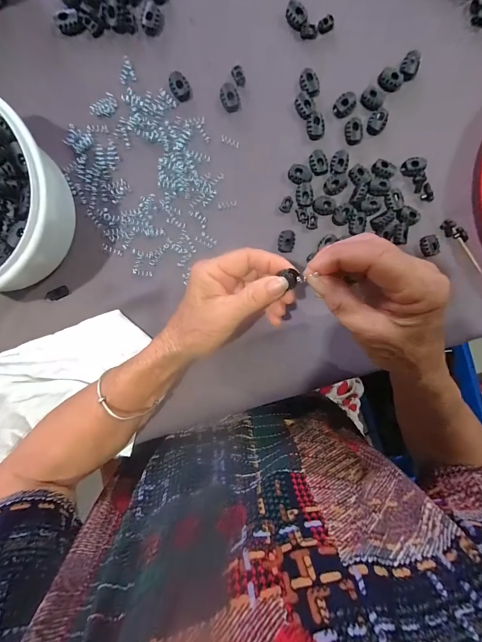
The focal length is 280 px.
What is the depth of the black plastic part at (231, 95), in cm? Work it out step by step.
Edges: (225, 82), (234, 112)
True size ≈ 3.0 cm
Size in the image = √((234 - 225)² + (112 - 82)²) = 31 px
Distance from the camera = focal length · true size / size in the image = 280 · 3.0 / 31 = 27.1 cm
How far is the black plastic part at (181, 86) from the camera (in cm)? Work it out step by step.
Edges: (172, 71), (186, 101)
True size ≈ 3.1 cm
Size in the image = √((186 - 172)² + (101 - 71)²) = 33 px
Distance from the camera = focal length · true size / size in the image = 280 · 3.1 / 33 = 26.3 cm
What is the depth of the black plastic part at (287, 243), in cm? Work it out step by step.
Edges: (286, 230), (286, 253)
True size ≈ 2.4 cm
Size in the image = 253 - 230 = 23 px
Distance from the camera = focal length · true size / size in the image = 280 · 2.4 / 23 = 29.2 cm
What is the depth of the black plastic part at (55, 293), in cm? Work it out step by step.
Edges: (45, 299), (68, 289)
True size ≈ 2.6 cm
Size in the image = √((68 - 45)² + (299 - 289)²) = 25 px
Distance from the camera = focal length · true size / size in the image = 280 · 2.6 / 25 = 29.1 cm
